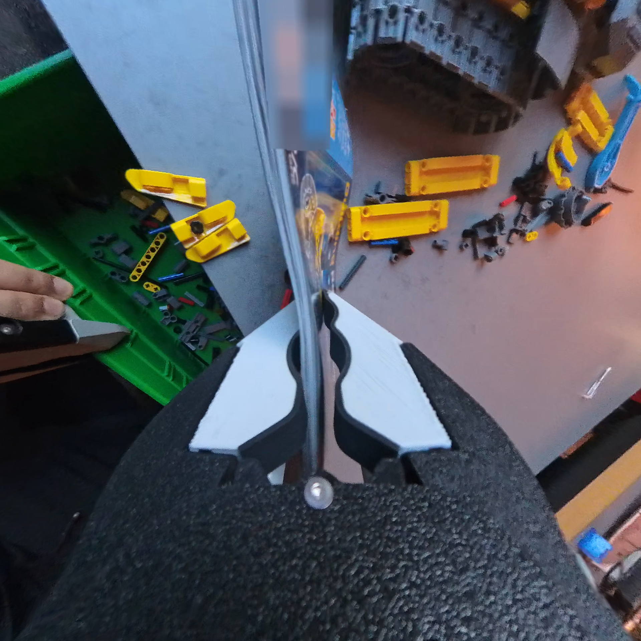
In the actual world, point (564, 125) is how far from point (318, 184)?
28.5 cm
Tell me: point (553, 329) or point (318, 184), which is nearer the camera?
Point (318, 184)
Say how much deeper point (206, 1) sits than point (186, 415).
6.4 cm
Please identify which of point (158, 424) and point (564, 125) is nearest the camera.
Point (158, 424)
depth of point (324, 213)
13.4 cm
